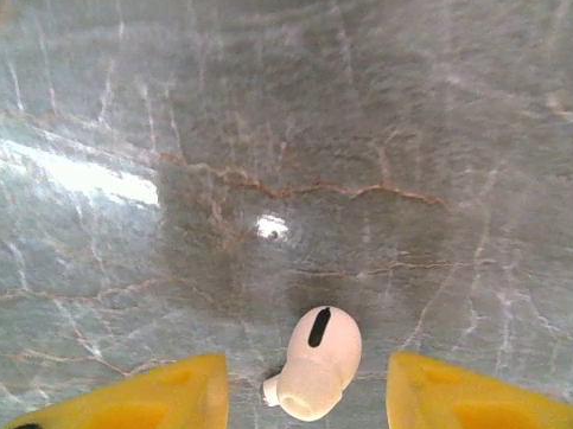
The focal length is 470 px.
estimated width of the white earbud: 1.5 centimetres
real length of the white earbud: 2.3 centimetres
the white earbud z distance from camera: 9.0 centimetres
